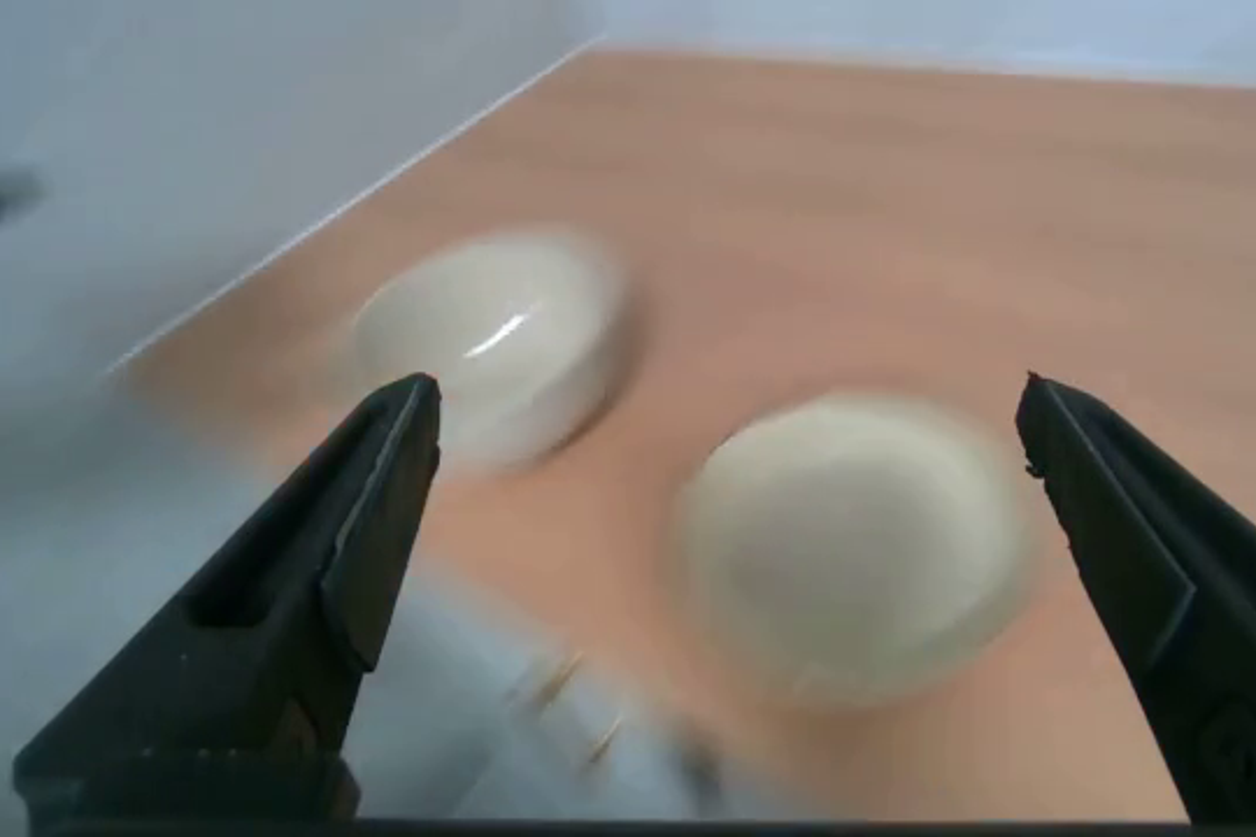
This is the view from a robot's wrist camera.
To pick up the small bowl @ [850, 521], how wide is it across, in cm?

15

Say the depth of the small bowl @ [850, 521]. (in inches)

14

